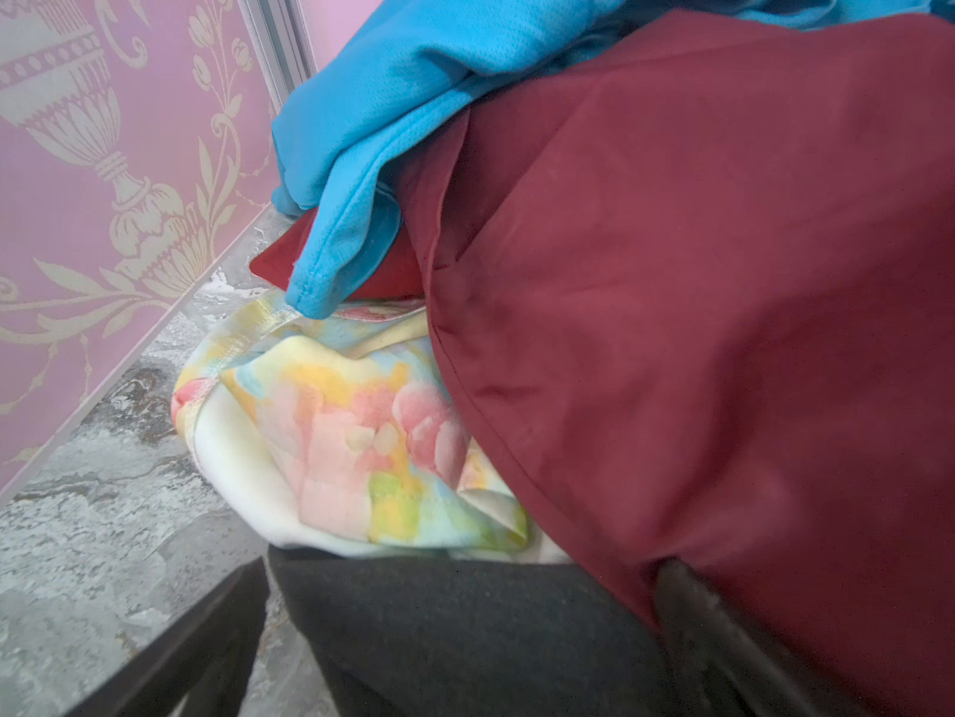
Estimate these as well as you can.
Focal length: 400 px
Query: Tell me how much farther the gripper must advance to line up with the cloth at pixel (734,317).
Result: 22 mm.
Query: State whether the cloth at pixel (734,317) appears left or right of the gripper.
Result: Right.
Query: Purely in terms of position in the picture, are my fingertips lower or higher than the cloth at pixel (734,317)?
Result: Lower.
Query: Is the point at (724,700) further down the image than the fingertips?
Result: Yes.
